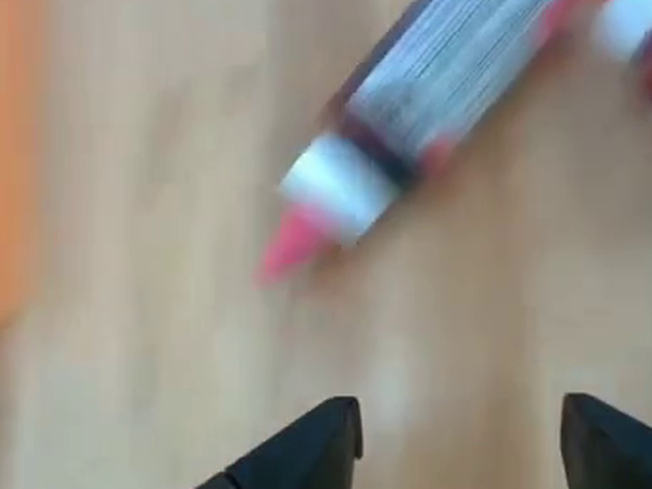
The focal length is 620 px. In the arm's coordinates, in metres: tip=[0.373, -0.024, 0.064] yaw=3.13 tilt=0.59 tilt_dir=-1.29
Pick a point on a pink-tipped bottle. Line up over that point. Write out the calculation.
Pink-tipped bottle: at (421, 103)
Spot straight below the gripper: (487, 434)
Offset right in the picture ≈ -0.011 m
Offset up in the picture ≈ 0.083 m
Picture right, in the arm's axes = (cos(yaw), sin(yaw)) = (cos(3.13), sin(3.13)) = (-1.000, 0.012)
Picture up, in the arm's axes = (-sin(yaw), cos(yaw)) = (-0.012, -1.000)
Move = offset right × picture right + offset up × picture up = -0.011 × (-1.000, 0.012) + 0.083 × (-0.012, -1.000) = (0.010, -0.083) m
Target = tip + move = (0.373, -0.024) + (0.010, -0.083) = (0.383, -0.107) m
Length of the move = √(0.010² + (-0.083)²) = 0.084 m
Lined up already (within 0.02 m)? 0.084 ≥ 0.02, so no
